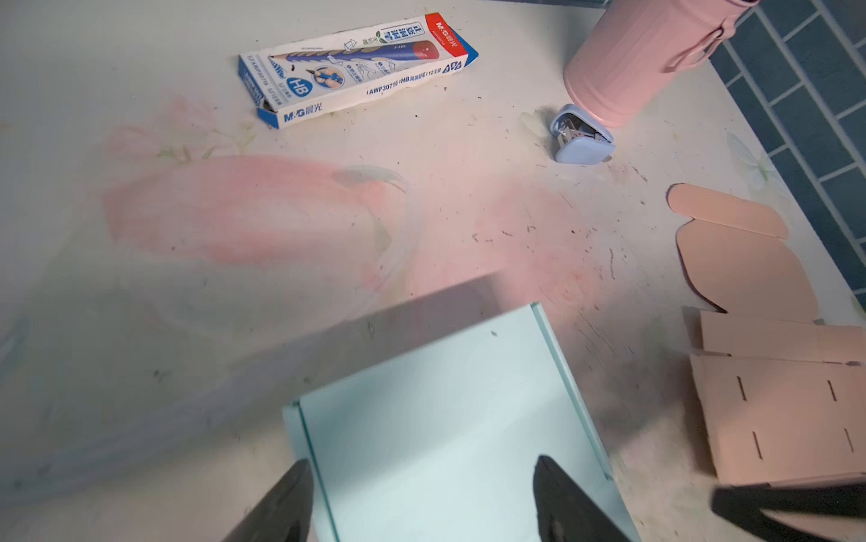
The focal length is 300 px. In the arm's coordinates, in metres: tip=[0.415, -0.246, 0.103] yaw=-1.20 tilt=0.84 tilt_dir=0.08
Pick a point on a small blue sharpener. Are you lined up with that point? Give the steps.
Small blue sharpener: at (584, 138)
Where the gripper would land if lowered vertically: (383, 450)
Gap right in the image ~ 0.178 m
Gap up in the image ~ 0.231 m
Image right, in the arm's axes = (cos(yaw), sin(yaw)) = (cos(-1.20), sin(-1.20)) = (0.362, -0.932)
Image up, in the arm's axes = (-sin(yaw), cos(yaw)) = (0.932, 0.362)
Move = gap right * image right + gap up * image up = 0.178 * (0.362, -0.932) + 0.231 * (0.932, 0.362) = (0.280, -0.082) m
New position = tip + move = (0.415, -0.246) + (0.280, -0.082) = (0.695, -0.328) m
Length of the move = sqrt(0.280**2 + (-0.082)**2) = 0.292 m
Lined up (within 0.02 m)? 0.292 >= 0.02, so no
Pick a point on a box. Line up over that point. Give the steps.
Box: at (311, 77)
Where the gripper would land if lowered vertically: (383, 450)
Gap right in the image ~ -0.057 m
Gap up in the image ~ 0.231 m
Image right, in the arm's axes = (cos(yaw), sin(yaw)) = (cos(-1.20), sin(-1.20)) = (0.362, -0.932)
Image up, in the arm's axes = (-sin(yaw), cos(yaw)) = (0.932, 0.362)
Move = gap right * image right + gap up * image up = -0.057 * (0.362, -0.932) + 0.231 * (0.932, 0.362) = (0.195, 0.137) m
New position = tip + move = (0.415, -0.246) + (0.195, 0.137) = (0.610, -0.109) m
Length of the move = sqrt(0.195**2 + 0.137**2) = 0.238 m
Already lined up (within 0.02 m)? 0.238 >= 0.02, so no
